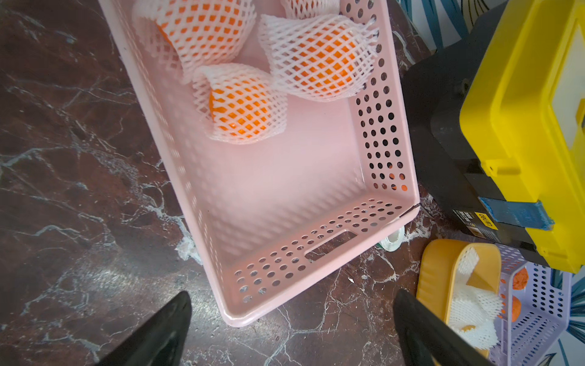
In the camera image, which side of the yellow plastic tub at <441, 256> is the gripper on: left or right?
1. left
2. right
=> 1
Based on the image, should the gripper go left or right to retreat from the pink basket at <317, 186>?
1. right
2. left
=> 2
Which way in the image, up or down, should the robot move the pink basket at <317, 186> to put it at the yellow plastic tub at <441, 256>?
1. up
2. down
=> 2
